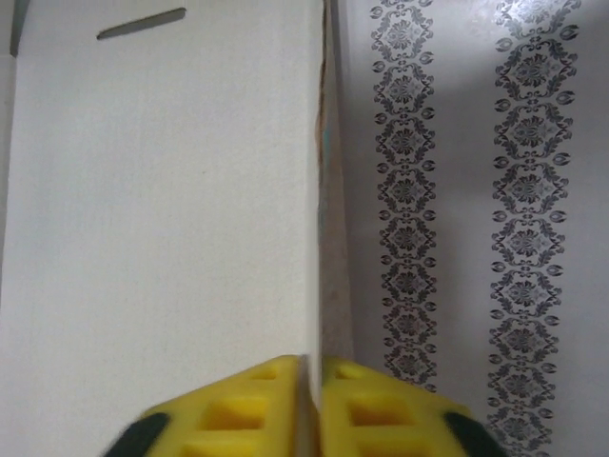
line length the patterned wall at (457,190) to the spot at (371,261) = 142 mm
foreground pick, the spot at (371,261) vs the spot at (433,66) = the spot at (433,66)
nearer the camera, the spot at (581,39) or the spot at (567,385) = the spot at (581,39)
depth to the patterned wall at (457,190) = 434 mm
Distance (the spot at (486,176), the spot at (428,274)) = 137 mm
